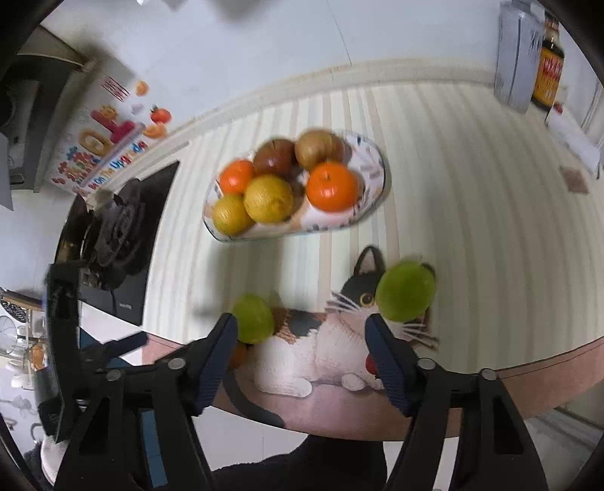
(1) Is the small red tomato at x=160, y=115 farther from the camera than the plate, or is it the other way around?
Solution: the small red tomato
(2) How much is the width of the orange at x=332, y=188 (cm)? Round it.
Solution: about 6 cm
(3) How far is the orange at x=332, y=188 from where the picture was taken (cm)? Round it.
Solution: about 25 cm
